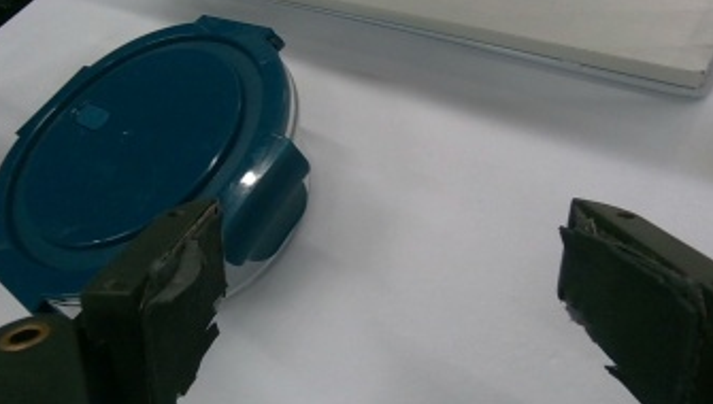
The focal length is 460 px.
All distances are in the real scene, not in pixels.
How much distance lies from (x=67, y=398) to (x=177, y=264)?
0.028 metres

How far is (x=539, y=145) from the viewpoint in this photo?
8.62 inches

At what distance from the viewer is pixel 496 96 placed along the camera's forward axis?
241mm

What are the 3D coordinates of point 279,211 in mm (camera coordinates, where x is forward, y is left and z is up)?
(175, 29, -4)

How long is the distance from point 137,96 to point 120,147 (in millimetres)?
30

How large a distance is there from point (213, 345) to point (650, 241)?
18.7cm

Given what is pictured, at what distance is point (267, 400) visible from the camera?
0.193 metres

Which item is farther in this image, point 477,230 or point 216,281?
point 477,230

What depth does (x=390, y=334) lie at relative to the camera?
0.633 feet

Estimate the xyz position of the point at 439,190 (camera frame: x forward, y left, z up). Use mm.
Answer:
(222, -40, 6)

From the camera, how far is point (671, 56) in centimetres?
20.8

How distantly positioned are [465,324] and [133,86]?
0.184 m

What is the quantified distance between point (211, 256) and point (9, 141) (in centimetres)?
35.7

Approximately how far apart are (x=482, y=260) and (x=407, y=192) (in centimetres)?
5.0

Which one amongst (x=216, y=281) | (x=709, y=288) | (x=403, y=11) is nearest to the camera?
(x=709, y=288)

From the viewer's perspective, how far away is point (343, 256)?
0.218m

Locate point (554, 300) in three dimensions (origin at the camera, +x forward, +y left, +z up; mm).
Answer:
(181, -77, -39)

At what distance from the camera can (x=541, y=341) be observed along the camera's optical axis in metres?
0.175

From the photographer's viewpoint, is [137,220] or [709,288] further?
[137,220]

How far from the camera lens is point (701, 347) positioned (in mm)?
65

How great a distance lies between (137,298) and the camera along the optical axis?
0.065 meters

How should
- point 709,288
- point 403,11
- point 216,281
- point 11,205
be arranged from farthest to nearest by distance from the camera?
point 403,11
point 11,205
point 216,281
point 709,288
